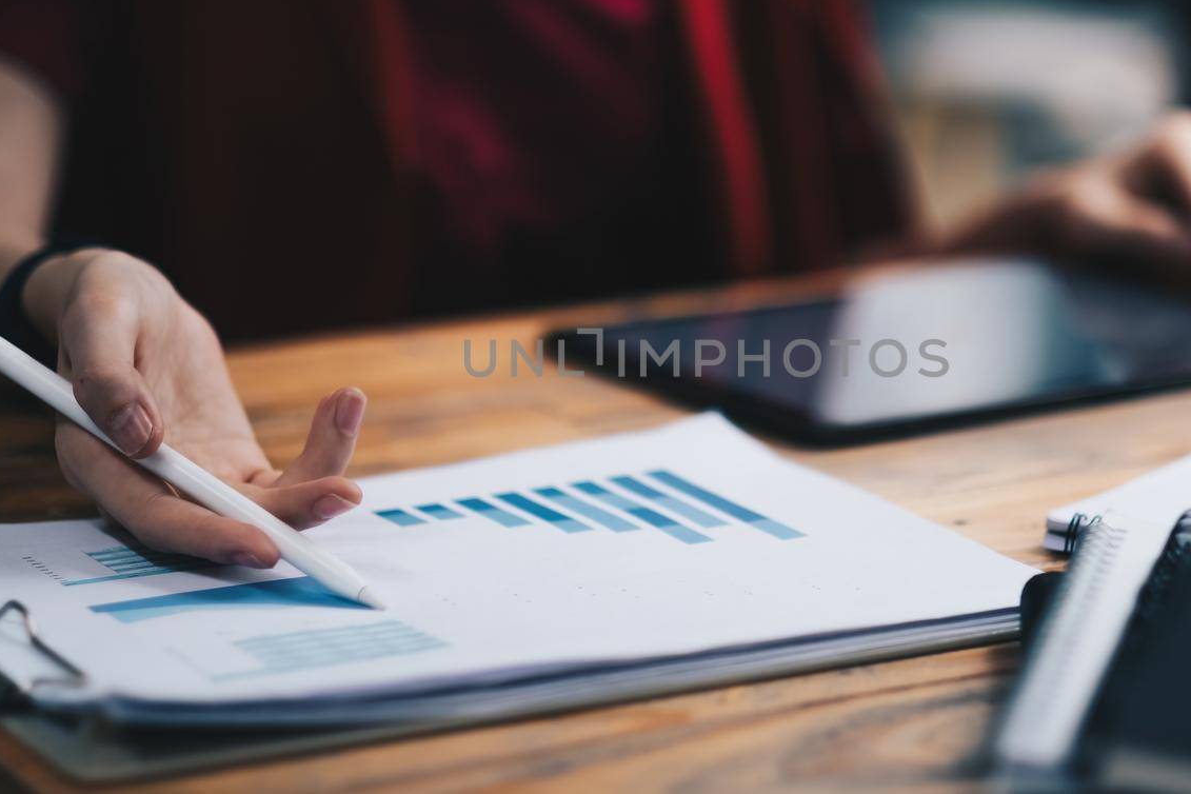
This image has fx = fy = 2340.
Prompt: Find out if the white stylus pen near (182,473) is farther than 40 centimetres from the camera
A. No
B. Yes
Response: B

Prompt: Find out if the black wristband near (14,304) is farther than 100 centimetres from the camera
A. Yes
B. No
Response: B

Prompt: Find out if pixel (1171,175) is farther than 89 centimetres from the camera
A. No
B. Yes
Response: B

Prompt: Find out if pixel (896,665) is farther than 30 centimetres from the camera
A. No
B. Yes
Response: B

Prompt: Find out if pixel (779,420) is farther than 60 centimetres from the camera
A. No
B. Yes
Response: B

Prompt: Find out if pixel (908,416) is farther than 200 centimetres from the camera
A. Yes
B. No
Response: B

